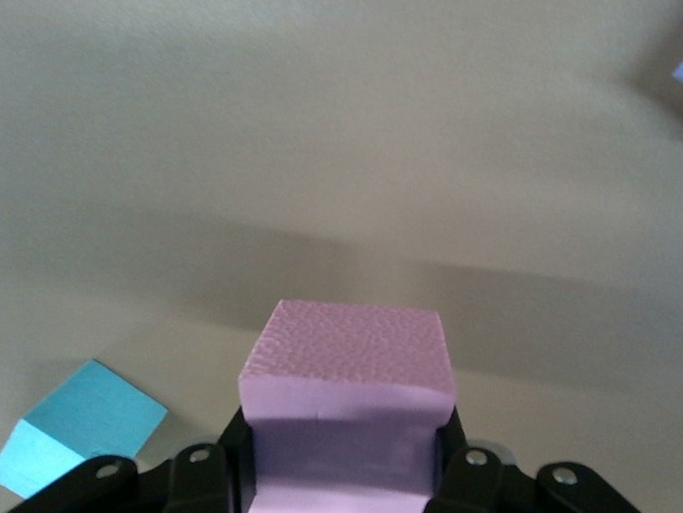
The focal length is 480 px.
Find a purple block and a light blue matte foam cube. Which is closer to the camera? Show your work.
Purple block: at (347, 390), depth ≈ 12.5 cm
Light blue matte foam cube: at (95, 414), depth ≈ 28.8 cm
Comparison: 12.5 < 28.8
Closer to the camera: purple block
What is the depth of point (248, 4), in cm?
22.6
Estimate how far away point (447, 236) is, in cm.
25.6
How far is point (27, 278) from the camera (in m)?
0.297
